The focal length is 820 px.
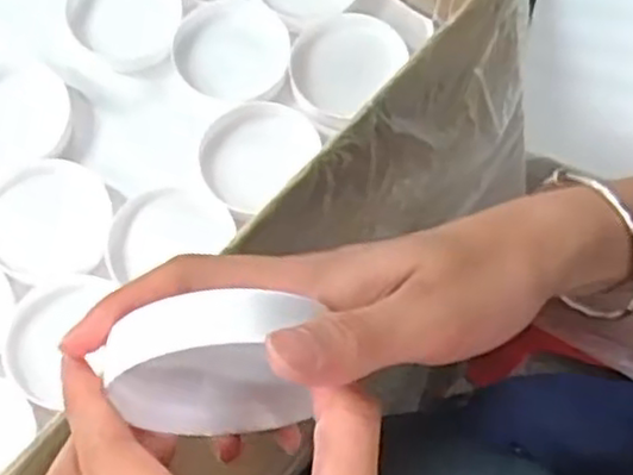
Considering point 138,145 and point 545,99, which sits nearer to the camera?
point 138,145

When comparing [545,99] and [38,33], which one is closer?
[38,33]

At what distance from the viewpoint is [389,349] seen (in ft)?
0.76

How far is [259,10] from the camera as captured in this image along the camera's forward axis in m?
0.55

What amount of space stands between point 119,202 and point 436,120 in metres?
0.20

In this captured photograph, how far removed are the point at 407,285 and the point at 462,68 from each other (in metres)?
0.26

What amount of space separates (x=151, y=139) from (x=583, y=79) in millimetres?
555

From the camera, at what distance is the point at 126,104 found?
0.53m

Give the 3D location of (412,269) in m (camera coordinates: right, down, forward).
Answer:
(0.029, 0.010, 0.252)

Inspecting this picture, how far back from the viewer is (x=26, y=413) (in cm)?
43.4

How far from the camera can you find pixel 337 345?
0.728 feet

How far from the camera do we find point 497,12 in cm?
48.6

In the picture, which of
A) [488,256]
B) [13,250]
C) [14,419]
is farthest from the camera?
[13,250]

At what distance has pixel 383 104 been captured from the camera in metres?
0.45

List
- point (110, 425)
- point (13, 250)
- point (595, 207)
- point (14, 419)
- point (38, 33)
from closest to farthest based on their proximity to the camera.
point (110, 425) < point (595, 207) < point (14, 419) < point (13, 250) < point (38, 33)

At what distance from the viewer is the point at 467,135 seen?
0.49m

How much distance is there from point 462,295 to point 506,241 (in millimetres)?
35

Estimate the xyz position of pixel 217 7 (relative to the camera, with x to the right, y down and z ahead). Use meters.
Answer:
(-0.068, -0.156, 0.550)

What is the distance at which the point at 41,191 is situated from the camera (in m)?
0.49

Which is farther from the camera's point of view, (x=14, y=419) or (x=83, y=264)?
(x=83, y=264)

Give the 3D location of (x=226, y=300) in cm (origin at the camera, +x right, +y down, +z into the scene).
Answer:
(-2.6, 1.8, 23.1)

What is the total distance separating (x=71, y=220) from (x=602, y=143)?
0.62 metres

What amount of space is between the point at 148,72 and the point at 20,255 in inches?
5.87
